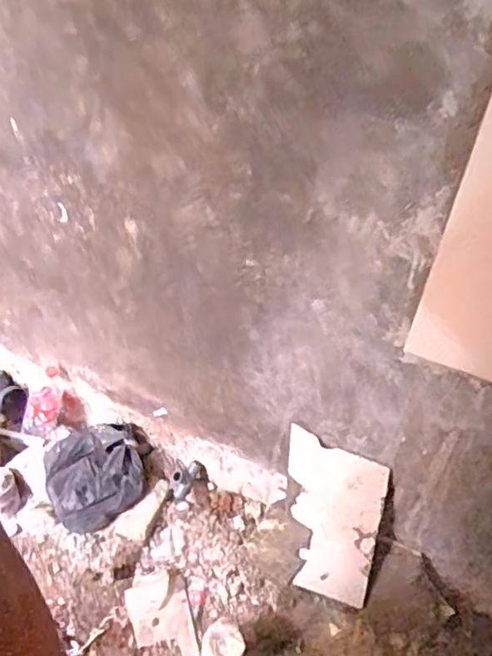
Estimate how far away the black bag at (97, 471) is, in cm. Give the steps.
Opposite edges: (95, 424), (95, 532)
Physical size ~ 29.0 cm
Size in the image = 532 - 424 = 108 px
Focal length ~ 550 px
Depth = focal length * physical size / size in the image = 550 * 29.0 / 108 = 147.7 cm
